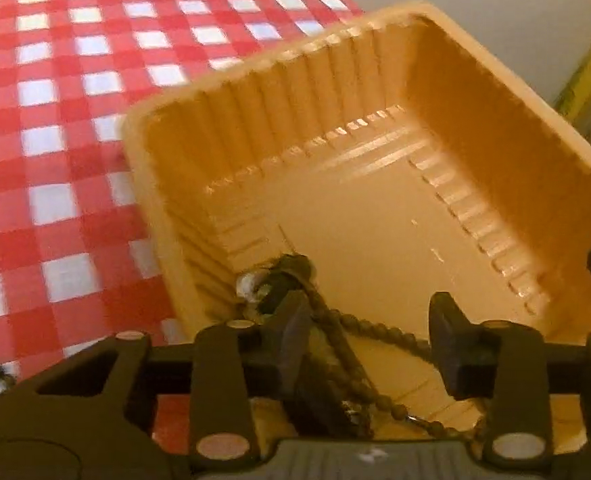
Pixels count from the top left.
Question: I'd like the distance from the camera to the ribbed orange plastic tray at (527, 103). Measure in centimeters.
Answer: Approximately 24.1 centimeters.

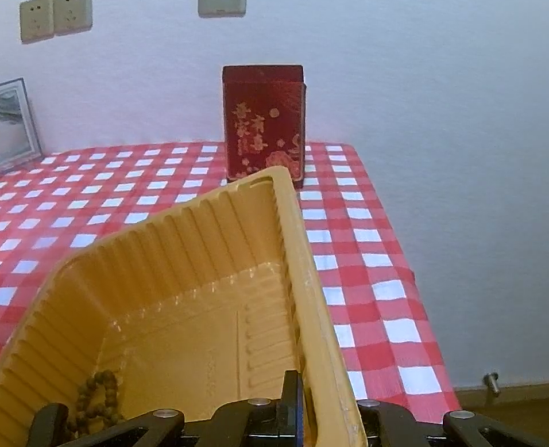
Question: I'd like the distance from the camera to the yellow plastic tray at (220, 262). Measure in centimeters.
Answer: Approximately 29.8 centimeters.

